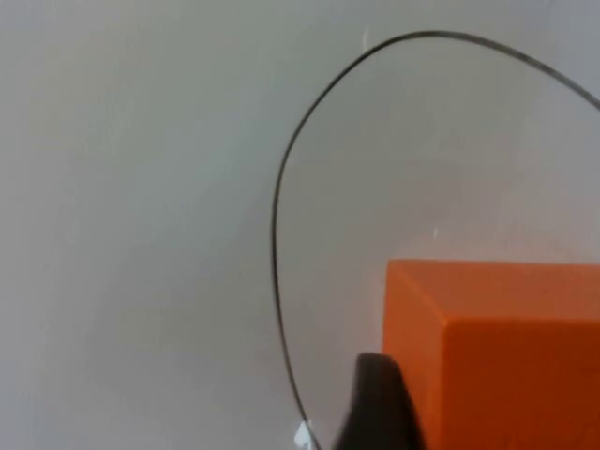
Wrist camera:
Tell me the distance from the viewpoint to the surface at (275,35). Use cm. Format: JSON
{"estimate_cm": 12.9}
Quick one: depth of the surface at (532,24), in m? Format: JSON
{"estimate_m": 0.126}
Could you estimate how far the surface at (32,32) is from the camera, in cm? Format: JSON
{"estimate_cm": 13.0}
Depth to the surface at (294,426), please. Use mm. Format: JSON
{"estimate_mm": 137}
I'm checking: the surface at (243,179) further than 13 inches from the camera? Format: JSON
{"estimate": false}
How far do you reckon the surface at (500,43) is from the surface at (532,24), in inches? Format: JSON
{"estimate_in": 0.3}
